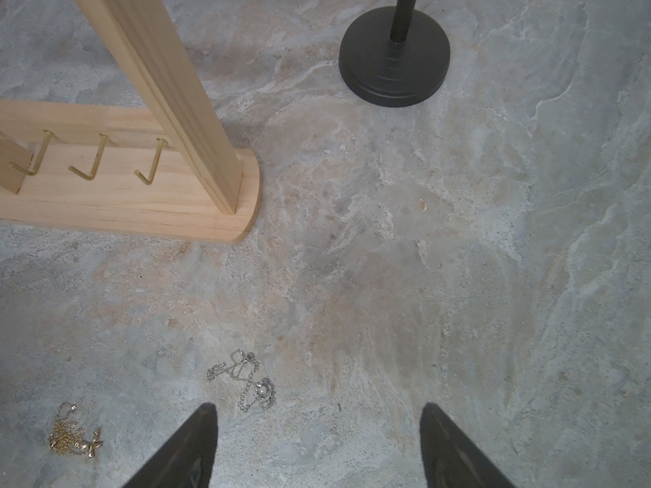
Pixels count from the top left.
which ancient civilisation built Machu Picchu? Machu Picchu was built by the Inca in the 15th century.
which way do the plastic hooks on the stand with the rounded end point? Those hooks look like brass-coloured metal, not plastic.
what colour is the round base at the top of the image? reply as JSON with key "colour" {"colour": "black"}
Find which of point [511, 433] and the black microphone stand @ [394, 63] lies farther from the camera. The black microphone stand @ [394, 63].
From this vantage point, how far off is the pale wooden jewelry display stand @ [123, 199]? 25.1 cm.
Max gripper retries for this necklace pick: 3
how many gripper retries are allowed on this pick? 3 retries
i need the depth for the spot @ [263, 391] 21.1 cm.
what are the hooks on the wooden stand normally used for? hanging things like necklaces
